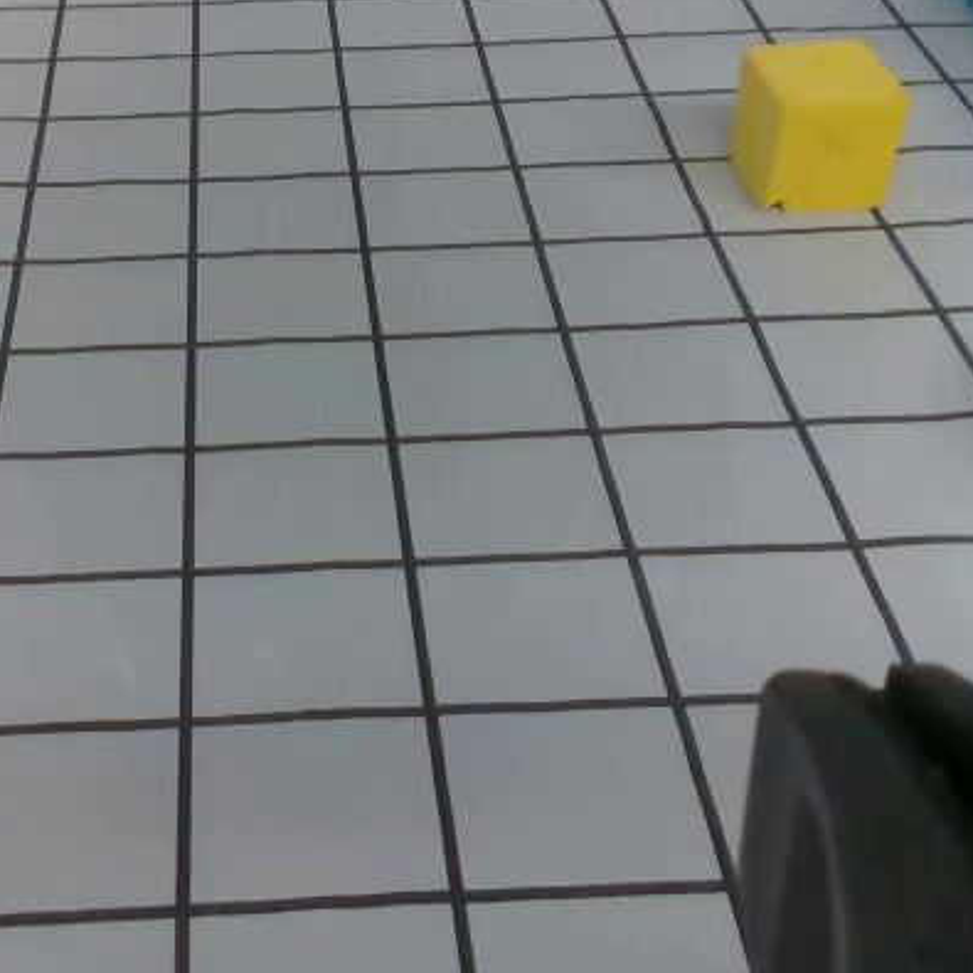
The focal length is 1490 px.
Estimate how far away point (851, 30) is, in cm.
56.2
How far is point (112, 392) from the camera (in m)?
0.40
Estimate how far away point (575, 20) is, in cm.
57.4
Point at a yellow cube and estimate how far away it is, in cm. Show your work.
Location: (821, 124)
Opposite edges: (730, 126), (902, 126)
Size in the image = 902 - 730 = 172 px
Real size ≈ 5.2 cm
Depth = focal length · real size / size in the image = 1490 · 5.2 / 172 = 45.0 cm
